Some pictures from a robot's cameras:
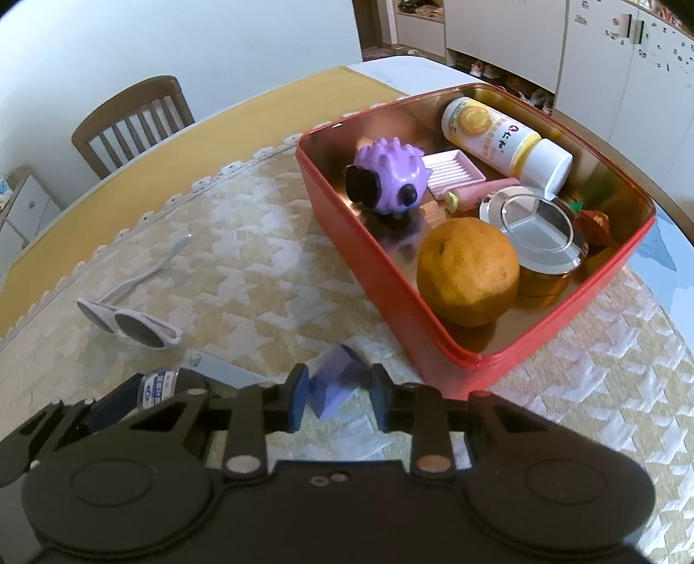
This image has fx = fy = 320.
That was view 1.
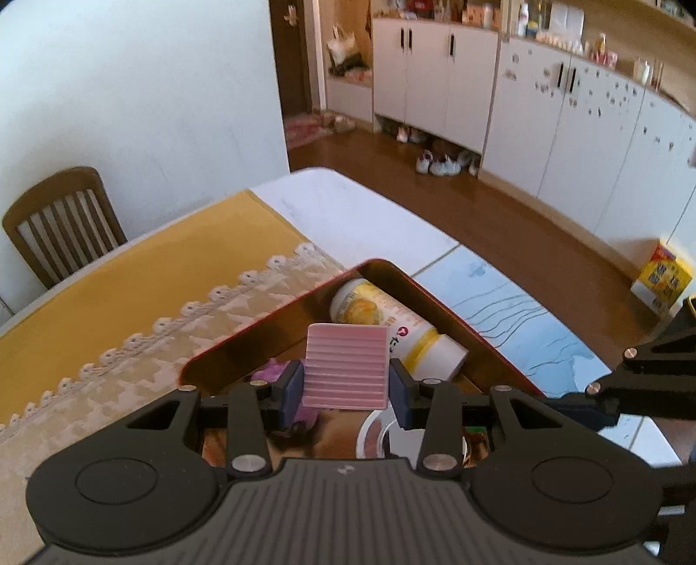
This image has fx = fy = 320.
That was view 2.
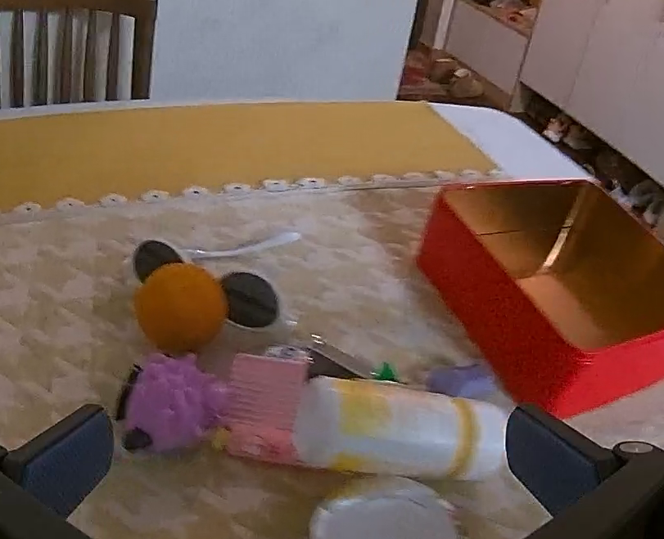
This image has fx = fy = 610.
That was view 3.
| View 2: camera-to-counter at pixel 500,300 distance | 30 centimetres |
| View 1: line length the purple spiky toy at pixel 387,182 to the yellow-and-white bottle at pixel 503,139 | 10 centimetres |
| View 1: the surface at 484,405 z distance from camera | 8 centimetres |
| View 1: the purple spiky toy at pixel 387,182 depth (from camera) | 18 centimetres |
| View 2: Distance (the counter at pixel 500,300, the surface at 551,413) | 25 centimetres |
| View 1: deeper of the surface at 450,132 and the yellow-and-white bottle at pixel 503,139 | The surface at 450,132 |
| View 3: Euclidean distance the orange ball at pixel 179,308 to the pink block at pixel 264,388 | 7 centimetres |
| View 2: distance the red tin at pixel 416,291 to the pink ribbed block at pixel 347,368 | 11 centimetres |
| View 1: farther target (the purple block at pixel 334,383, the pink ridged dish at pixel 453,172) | The pink ridged dish |
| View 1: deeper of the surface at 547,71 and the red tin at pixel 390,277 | The surface at 547,71 |
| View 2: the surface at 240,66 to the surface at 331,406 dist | 113 centimetres |
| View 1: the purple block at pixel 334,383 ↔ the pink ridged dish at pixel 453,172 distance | 18 centimetres |
